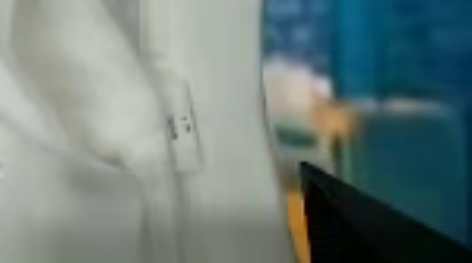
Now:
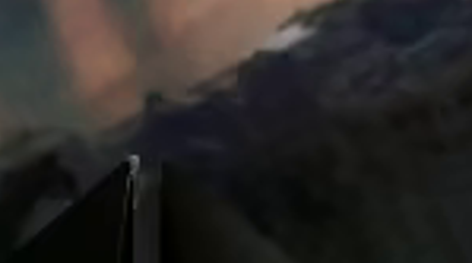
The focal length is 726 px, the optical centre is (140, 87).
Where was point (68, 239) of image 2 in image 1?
on the gripper
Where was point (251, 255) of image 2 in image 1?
on the gripper
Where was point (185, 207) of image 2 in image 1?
on the gripper
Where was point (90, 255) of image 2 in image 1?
on the gripper
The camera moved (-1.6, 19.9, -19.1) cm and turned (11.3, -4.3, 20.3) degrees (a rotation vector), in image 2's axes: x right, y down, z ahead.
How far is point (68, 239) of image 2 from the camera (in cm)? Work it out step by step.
Same point in image 1: it moves with the camera, so can't triangulate
Estimated depth ≈ 14.5 cm
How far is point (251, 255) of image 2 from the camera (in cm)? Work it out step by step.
Same point in image 1: it moves with the camera, so can't triangulate
Estimated depth ≈ 14.0 cm
